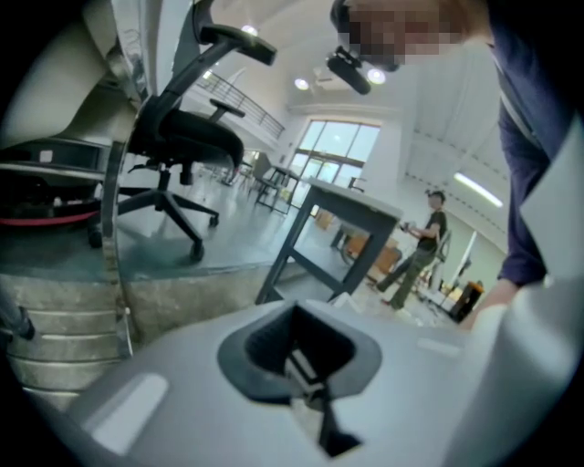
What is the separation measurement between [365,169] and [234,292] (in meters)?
4.68

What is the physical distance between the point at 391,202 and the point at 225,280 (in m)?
4.37

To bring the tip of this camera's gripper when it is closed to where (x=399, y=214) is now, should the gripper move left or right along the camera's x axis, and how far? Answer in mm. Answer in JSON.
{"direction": "right", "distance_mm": 318}

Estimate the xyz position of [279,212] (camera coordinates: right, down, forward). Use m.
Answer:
(-0.246, -0.386, 2.481)

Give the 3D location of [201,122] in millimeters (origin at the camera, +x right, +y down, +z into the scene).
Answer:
(-249, -303, 270)

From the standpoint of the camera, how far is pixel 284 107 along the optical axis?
193.35 inches

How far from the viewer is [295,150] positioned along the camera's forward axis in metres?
5.41

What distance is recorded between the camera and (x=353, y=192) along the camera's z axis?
1.476 feet

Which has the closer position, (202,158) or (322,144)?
(202,158)

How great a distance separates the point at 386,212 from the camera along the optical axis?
0.38 m

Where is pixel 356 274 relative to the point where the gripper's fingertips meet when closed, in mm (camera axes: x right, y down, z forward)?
(217, 90, 345)

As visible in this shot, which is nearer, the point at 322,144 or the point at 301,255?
the point at 301,255

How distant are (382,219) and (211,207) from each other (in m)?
1.21

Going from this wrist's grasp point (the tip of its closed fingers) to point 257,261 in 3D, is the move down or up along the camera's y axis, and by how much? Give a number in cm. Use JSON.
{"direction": "down", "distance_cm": 8.0}

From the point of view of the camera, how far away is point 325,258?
27.32 inches

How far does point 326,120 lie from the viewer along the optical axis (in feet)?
15.76

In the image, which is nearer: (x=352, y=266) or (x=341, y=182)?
(x=352, y=266)

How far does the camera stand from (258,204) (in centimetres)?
230.3

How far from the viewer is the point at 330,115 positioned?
14.891 ft

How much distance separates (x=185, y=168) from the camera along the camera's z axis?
1.478ft

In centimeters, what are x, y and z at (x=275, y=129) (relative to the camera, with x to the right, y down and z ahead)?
(-82.3, -481.3, 536.5)

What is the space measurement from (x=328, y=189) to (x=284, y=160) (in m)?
5.96

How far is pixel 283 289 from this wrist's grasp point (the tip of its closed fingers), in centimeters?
67.1

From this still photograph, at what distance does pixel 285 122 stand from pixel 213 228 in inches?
279.38

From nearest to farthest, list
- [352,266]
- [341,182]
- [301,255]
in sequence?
[352,266] → [301,255] → [341,182]

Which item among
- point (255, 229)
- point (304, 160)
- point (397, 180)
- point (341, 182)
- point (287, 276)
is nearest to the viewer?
point (287, 276)

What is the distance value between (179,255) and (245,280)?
0.29m
